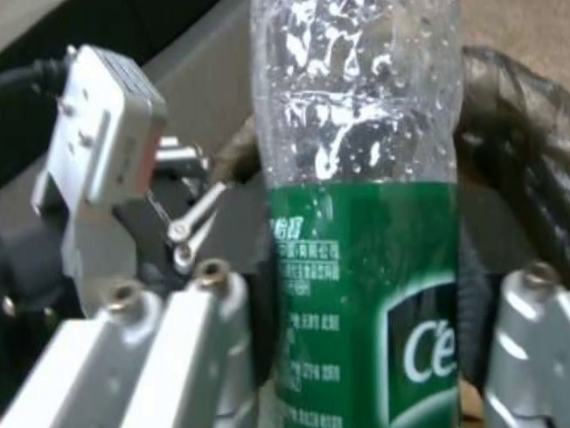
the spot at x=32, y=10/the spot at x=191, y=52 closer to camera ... the spot at x=32, y=10
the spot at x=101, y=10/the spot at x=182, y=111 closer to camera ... the spot at x=101, y=10
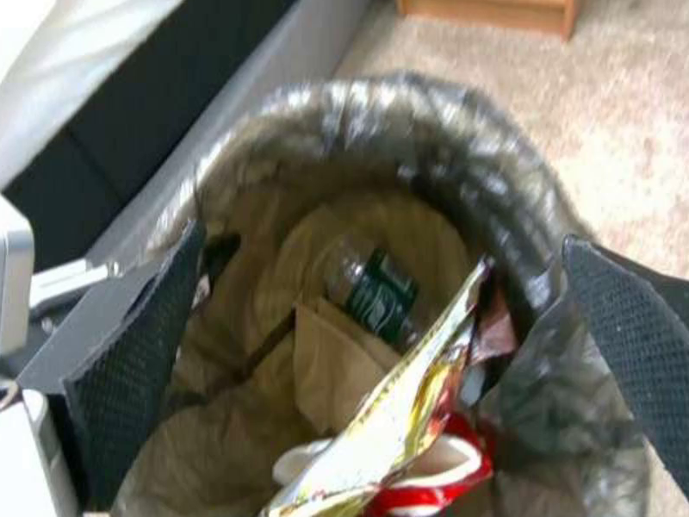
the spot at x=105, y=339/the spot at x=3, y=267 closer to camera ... the spot at x=105, y=339
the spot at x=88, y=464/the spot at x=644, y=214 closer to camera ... the spot at x=88, y=464
